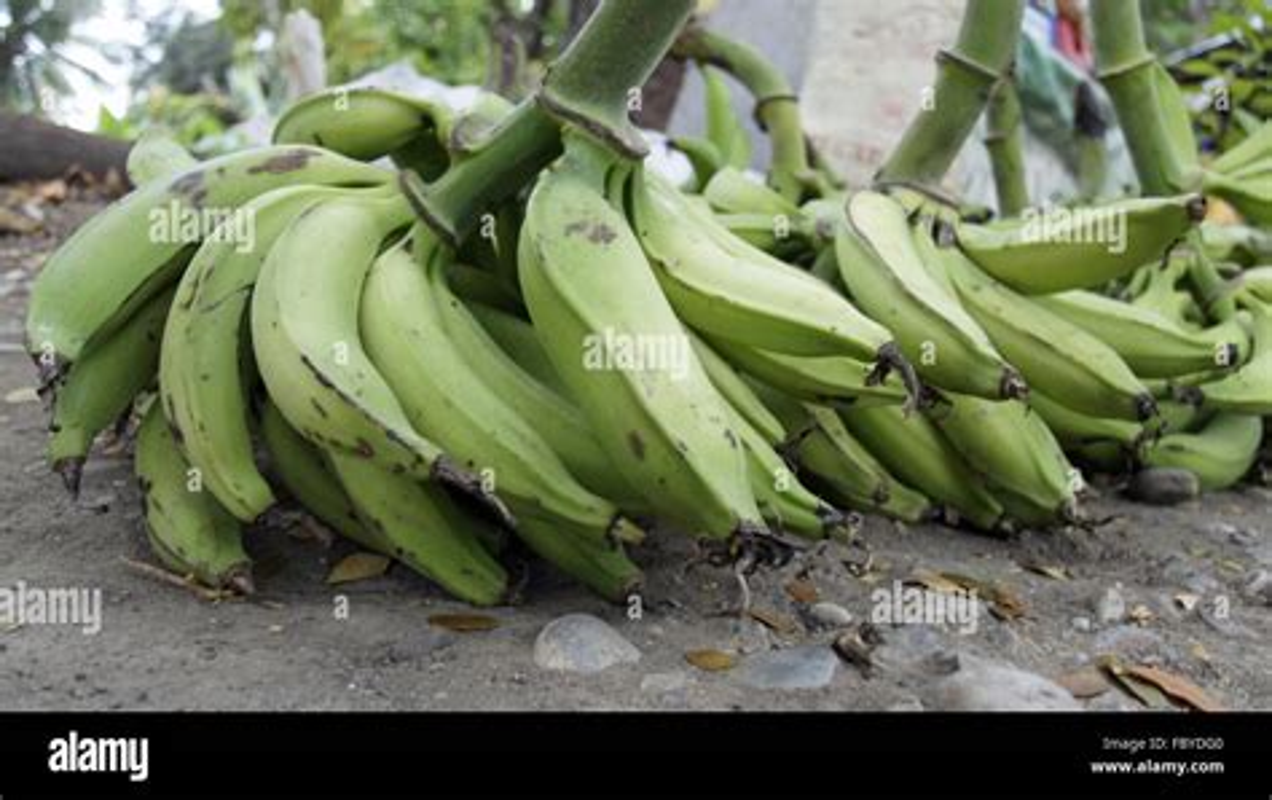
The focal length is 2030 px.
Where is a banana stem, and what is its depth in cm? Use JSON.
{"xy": [766, 106], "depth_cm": 173.5}
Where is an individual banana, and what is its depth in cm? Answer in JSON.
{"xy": [637, 318], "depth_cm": 107.8}
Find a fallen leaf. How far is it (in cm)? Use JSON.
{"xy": [1176, 688], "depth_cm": 115.3}
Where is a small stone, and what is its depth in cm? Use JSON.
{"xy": [999, 691], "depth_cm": 106.0}
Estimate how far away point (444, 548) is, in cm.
120.0
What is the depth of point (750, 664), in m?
1.145
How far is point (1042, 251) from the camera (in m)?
1.311
